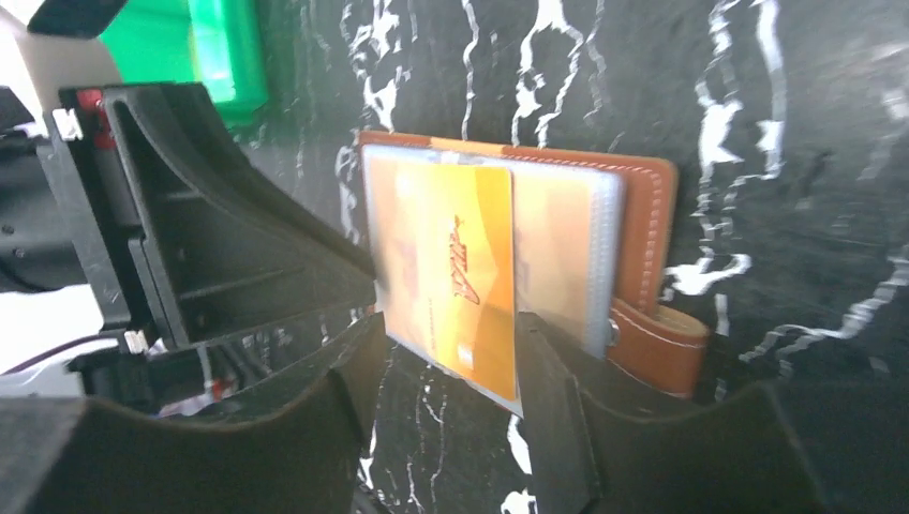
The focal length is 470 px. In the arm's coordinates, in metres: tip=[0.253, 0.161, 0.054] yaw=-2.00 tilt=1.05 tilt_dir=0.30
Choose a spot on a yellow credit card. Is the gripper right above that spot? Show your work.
Yellow credit card: at (443, 248)
Going straight down, the gripper lands at: (494, 301)
Offset right in the image: about -0.027 m
Offset up in the image: about 0.016 m
Image right, in the arm's axes = (cos(yaw), sin(yaw)) = (cos(-2.00), sin(-2.00)) = (-0.416, -0.909)
Image up, in the arm's axes = (-sin(yaw), cos(yaw)) = (0.909, -0.416)
Move = offset right * image right + offset up * image up = -0.027 * (-0.416, -0.909) + 0.016 * (0.909, -0.416) = (0.026, 0.018) m
New position = tip + move = (0.253, 0.161) + (0.026, 0.018) = (0.279, 0.179) m
Length of the move = sqrt(0.026^2 + 0.018^2) = 0.032 m
Lined up (within 0.02 m)? 0.032 >= 0.02, so no
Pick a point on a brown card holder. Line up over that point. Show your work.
Brown card holder: at (660, 342)
Going straight down, the gripper lands at: (494, 301)
Offset right in the image: about 0.060 m
Offset up in the image: about -0.001 m
Image right, in the arm's axes = (cos(yaw), sin(yaw)) = (cos(-2.00), sin(-2.00)) = (-0.416, -0.909)
Image up, in the arm's axes = (-sin(yaw), cos(yaw)) = (0.909, -0.416)
Move = offset right * image right + offset up * image up = 0.060 * (-0.416, -0.909) + (-0.001) * (0.909, -0.416) = (-0.026, -0.054) m
New position = tip + move = (0.253, 0.161) + (-0.026, -0.054) = (0.227, 0.107) m
Length of the move = sqrt((-0.026)^2 + (-0.054)^2) = 0.060 m
Lined up already (within 0.02 m)? 0.060 >= 0.02, so no
